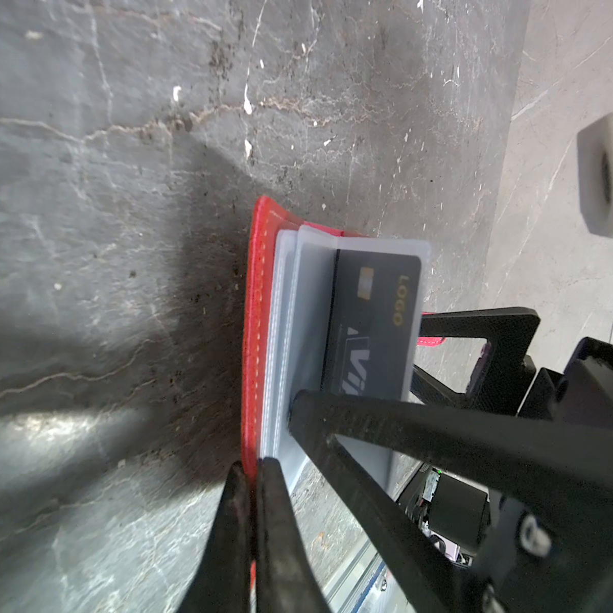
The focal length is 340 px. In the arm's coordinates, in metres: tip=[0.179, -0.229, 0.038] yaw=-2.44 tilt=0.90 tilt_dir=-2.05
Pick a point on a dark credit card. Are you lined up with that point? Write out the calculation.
Dark credit card: pixel (370, 328)
Where the gripper would land if lowered vertically: (184, 446)
Error right in the picture ≈ 0.060 m
Error up in the picture ≈ 0.032 m
Picture right, in the arm's axes = (cos(yaw), sin(yaw)) = (cos(-2.44), sin(-2.44)) = (-0.764, -0.645)
Picture up, in the arm's axes = (-sin(yaw), cos(yaw)) = (0.645, -0.764)
Move = error right × picture right + error up × picture up = 0.060 × (-0.764, -0.645) + 0.032 × (0.645, -0.764) = (-0.025, -0.063) m
Target = tip + move = (0.179, -0.229) + (-0.025, -0.063) = (0.154, -0.292) m
Length of the move = √((-0.025)² + (-0.063)²) = 0.068 m
Lined up (within 0.02 m)? 0.068 ≥ 0.02, so no
